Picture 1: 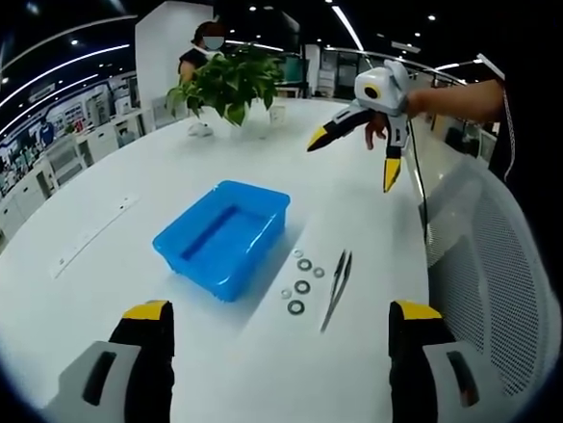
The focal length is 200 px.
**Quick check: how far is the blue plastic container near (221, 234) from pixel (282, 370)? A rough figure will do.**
21 centimeters

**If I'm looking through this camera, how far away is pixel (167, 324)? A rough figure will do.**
8 centimeters

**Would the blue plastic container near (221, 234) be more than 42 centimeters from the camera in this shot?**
no

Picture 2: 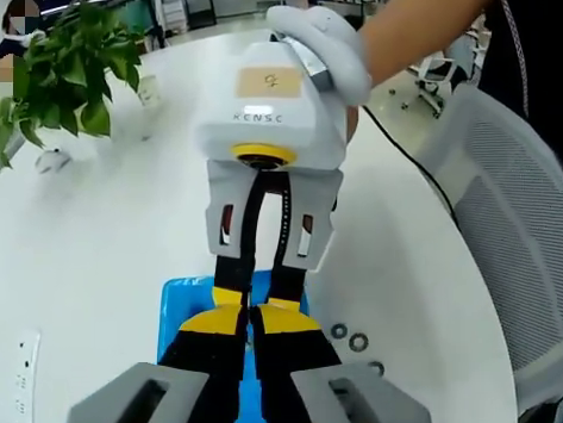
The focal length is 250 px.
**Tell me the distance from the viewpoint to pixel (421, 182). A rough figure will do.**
34 centimeters

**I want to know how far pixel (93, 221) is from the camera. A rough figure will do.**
32 centimeters

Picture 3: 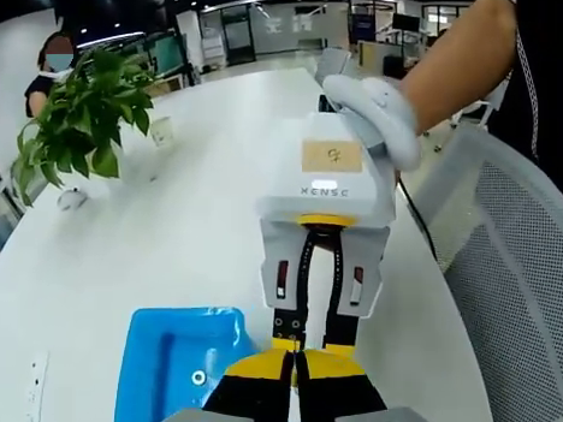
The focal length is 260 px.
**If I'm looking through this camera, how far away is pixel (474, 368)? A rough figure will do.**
17 centimeters

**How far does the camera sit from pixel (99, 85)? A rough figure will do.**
37 centimeters

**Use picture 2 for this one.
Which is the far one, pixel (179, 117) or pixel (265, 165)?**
pixel (179, 117)

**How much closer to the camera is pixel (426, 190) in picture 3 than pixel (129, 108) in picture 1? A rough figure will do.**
207 centimeters

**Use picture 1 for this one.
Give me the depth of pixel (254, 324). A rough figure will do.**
19 centimeters

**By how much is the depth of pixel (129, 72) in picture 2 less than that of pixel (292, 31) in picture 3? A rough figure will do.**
418 centimeters

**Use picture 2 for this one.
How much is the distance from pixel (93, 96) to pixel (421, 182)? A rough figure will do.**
56 centimeters

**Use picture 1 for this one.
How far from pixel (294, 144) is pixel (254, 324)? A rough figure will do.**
53 centimeters

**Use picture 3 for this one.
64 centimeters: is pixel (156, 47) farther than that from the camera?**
yes

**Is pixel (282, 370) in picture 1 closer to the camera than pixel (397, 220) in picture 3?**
yes

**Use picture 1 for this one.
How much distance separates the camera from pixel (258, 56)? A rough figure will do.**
52 centimeters

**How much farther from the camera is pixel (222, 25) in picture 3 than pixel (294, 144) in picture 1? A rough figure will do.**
379 centimeters

